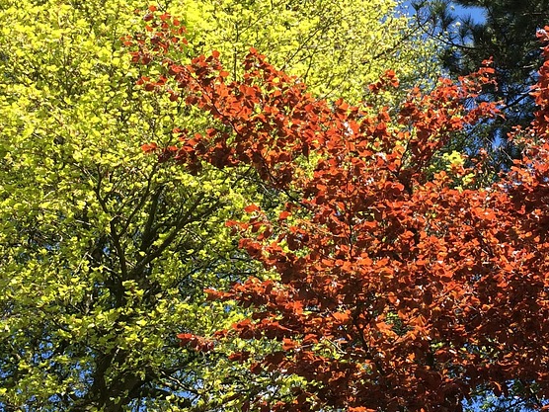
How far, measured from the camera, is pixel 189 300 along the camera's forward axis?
967cm

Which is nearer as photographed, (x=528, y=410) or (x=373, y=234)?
(x=373, y=234)

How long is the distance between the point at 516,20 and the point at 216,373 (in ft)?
23.3

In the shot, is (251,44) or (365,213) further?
(251,44)

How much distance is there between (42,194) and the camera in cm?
798

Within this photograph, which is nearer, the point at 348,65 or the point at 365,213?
the point at 365,213

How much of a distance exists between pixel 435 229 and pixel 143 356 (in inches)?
143

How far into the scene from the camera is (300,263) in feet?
17.5

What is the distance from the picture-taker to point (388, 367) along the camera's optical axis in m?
5.33

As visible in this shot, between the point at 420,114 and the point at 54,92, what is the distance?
4551 millimetres

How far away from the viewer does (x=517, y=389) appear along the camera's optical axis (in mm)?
6741

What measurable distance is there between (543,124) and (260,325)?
2486 mm

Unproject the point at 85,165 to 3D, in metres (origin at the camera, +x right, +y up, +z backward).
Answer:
(-1.95, 0.44, -8.13)

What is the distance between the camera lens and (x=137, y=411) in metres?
10.1

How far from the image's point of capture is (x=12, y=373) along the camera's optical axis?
30.7 ft

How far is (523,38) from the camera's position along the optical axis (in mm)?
11346

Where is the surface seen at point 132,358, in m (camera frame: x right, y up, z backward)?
(-1.44, -1.55, -8.25)

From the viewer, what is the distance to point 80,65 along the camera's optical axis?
8660mm

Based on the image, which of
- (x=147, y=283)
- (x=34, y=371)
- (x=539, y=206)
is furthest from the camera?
(x=147, y=283)

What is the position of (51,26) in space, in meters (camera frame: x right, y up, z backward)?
(-2.48, 2.02, -8.58)

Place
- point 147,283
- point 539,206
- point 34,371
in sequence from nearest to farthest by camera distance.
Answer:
point 539,206 < point 34,371 < point 147,283

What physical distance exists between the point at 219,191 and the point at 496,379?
12.4 feet

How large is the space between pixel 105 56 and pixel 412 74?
21.6 feet
